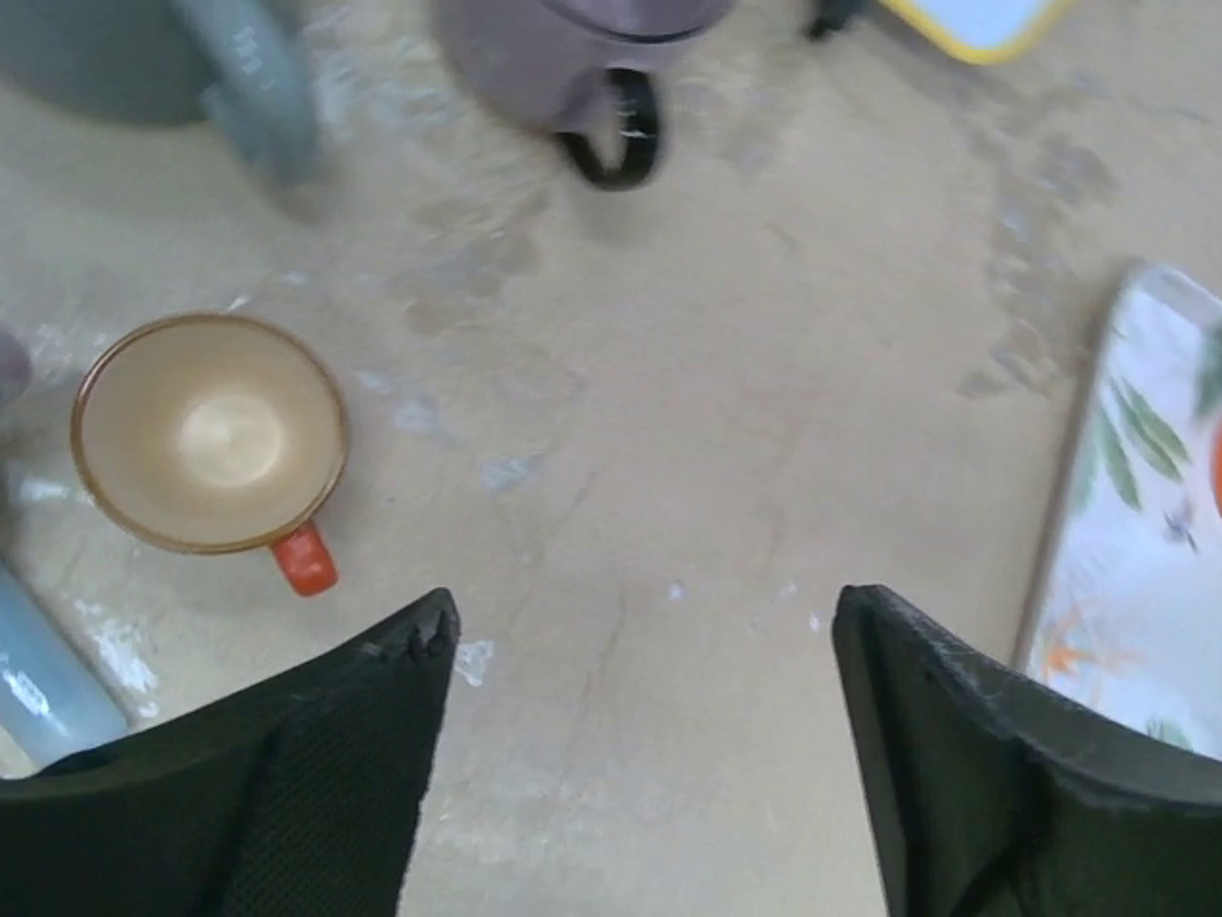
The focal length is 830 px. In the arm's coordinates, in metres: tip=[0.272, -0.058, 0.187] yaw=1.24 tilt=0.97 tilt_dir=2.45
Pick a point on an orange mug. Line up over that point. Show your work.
Orange mug: pixel (211, 426)
Spot straight below the gripper: (465, 554)
Gap right in the image ≈ -0.081 m
Gap up in the image ≈ 0.042 m
Image right, in the arm's axes = (cos(yaw), sin(yaw)) = (cos(1.24), sin(1.24)) = (0.325, 0.946)
Image up, in the arm's axes = (-sin(yaw), cos(yaw)) = (-0.946, 0.325)
Move = gap right * image right + gap up * image up = -0.081 * (0.325, 0.946) + 0.042 * (-0.946, 0.325) = (-0.066, -0.063) m
Goal = tip + move = (0.272, -0.058) + (-0.066, -0.063) = (0.206, -0.121) m
Distance to move = sqrt((-0.066)^2 + (-0.063)^2) = 0.091 m
Lined up already (within 0.02 m)? 0.091 >= 0.02, so no
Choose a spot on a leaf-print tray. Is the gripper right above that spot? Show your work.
Leaf-print tray: pixel (1153, 599)
Spot straight below the gripper: (465, 554)
Gap right in the image ≈ 0.386 m
Gap up in the image ≈ -0.034 m
Image right, in the arm's axes = (cos(yaw), sin(yaw)) = (cos(1.24), sin(1.24)) = (0.325, 0.946)
Image up, in the arm's axes = (-sin(yaw), cos(yaw)) = (-0.946, 0.325)
Move = gap right * image right + gap up * image up = 0.386 * (0.325, 0.946) + (-0.034) * (-0.946, 0.325) = (0.158, 0.354) m
Goal = tip + move = (0.272, -0.058) + (0.158, 0.354) = (0.430, 0.296) m
Distance to move = sqrt(0.158^2 + 0.354^2) = 0.388 m
Lined up (within 0.02 m)? 0.388 >= 0.02, so no
